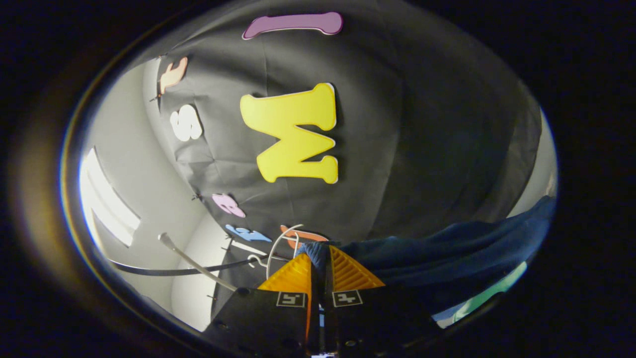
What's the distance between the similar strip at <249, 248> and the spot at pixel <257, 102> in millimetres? Around 1278 mm.
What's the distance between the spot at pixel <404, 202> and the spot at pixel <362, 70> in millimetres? Around 483 mm.
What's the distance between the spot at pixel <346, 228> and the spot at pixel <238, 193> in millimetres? Around 534 mm.
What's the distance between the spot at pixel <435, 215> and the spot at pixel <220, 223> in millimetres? Around 1334 mm.
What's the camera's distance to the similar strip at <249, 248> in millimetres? The depth is 1187 mm.
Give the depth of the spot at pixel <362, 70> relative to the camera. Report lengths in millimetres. I'd say 280 mm.
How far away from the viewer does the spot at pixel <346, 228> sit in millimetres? The depth is 651 mm.
